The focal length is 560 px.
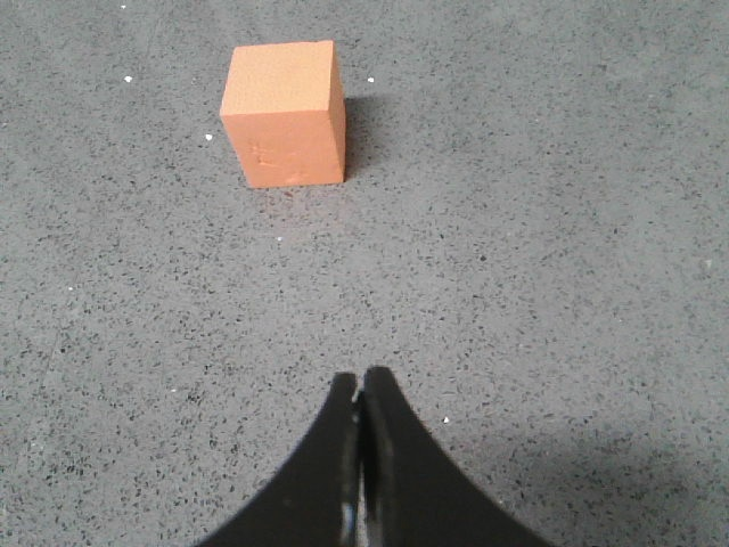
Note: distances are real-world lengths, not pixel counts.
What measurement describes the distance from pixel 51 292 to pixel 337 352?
0.175 metres

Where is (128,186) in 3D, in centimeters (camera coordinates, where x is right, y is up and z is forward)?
(-15.3, 4.8, 37.0)

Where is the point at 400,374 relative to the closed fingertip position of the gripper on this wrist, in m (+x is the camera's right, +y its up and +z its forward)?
(0.017, -0.025, 0.163)

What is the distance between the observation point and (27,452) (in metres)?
0.278

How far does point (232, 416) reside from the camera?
0.277 metres

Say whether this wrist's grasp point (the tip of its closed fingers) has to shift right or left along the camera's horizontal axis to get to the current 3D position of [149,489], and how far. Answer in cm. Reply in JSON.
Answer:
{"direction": "left", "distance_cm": 10.1}

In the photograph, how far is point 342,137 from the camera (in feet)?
1.155

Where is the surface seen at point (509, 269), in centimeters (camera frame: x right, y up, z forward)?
(8.1, -0.5, 30.5)

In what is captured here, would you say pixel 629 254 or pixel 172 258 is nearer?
pixel 629 254

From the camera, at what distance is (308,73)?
31.7 cm

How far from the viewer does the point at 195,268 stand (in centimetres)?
32.8

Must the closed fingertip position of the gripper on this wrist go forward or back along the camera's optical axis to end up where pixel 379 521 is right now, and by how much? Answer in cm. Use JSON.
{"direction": "back", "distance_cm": 3.7}

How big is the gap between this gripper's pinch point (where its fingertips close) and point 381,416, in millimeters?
25

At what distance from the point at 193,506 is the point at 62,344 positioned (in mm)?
122

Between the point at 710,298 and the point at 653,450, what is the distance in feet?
0.288

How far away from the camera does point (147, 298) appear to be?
12.62 inches

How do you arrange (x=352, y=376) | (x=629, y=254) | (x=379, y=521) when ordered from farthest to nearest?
(x=629, y=254), (x=352, y=376), (x=379, y=521)

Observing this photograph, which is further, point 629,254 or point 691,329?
point 629,254

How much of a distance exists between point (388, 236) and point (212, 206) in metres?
0.115

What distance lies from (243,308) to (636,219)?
22.4 centimetres

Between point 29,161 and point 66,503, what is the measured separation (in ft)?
0.793

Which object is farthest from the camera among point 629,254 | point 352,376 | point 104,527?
point 629,254

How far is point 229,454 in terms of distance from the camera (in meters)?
0.267

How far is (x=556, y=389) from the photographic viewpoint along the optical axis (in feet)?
0.878

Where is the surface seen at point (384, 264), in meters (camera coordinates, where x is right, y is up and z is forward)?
(0.013, -0.003, 0.315)

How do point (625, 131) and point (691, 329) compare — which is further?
point (625, 131)

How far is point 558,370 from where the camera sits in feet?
0.893
